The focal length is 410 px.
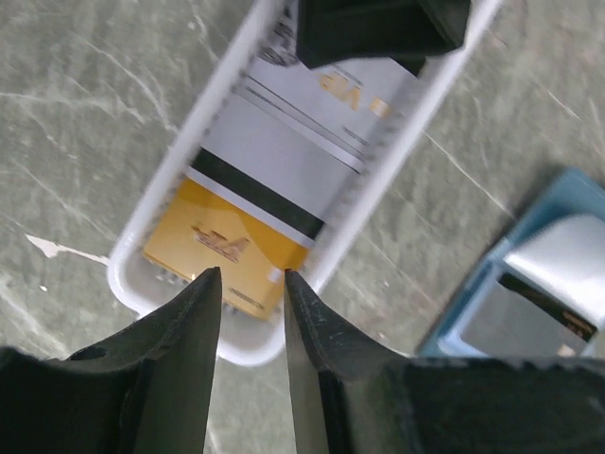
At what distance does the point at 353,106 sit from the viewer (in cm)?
24.2

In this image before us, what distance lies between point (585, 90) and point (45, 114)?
0.34 metres

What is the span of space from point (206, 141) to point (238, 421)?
187 mm

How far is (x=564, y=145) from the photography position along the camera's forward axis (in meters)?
0.29

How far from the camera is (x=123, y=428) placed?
5.4 cm

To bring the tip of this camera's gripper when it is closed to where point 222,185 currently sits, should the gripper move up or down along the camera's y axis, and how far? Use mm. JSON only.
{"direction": "up", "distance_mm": 42}

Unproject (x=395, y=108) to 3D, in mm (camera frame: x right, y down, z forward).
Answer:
(54, -70, 245)

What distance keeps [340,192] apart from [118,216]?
0.14m

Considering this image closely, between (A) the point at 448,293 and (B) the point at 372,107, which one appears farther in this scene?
(A) the point at 448,293

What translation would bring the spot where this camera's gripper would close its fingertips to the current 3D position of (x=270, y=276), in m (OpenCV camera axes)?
(-0.001, 0.012, 0.098)

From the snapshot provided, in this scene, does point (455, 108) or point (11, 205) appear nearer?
point (11, 205)

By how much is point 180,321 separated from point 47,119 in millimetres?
204

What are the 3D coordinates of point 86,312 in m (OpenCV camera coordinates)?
(-0.137, 0.054, 0.247)

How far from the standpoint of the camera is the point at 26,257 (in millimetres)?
237

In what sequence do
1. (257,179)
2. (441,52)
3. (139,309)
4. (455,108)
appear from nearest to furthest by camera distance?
(441,52)
(139,309)
(257,179)
(455,108)

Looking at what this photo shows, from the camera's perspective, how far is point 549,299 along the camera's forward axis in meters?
0.28

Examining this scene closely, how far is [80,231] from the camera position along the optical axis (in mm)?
241

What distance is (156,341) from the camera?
7.9 centimetres

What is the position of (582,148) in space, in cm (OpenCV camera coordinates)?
(18.9, -5.3, 29.1)

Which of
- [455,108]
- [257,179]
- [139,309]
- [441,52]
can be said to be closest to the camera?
[441,52]

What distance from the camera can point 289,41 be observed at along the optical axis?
23.1cm

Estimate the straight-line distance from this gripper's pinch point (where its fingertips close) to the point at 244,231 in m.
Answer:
0.10

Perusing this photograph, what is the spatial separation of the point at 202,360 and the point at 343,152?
168 millimetres

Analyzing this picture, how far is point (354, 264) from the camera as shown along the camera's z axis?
274mm

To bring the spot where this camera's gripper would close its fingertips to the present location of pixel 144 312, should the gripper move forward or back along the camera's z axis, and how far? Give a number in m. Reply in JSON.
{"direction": "forward", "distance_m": 0.065}

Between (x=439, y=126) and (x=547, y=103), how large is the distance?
0.08m

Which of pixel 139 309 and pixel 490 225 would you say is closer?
pixel 139 309
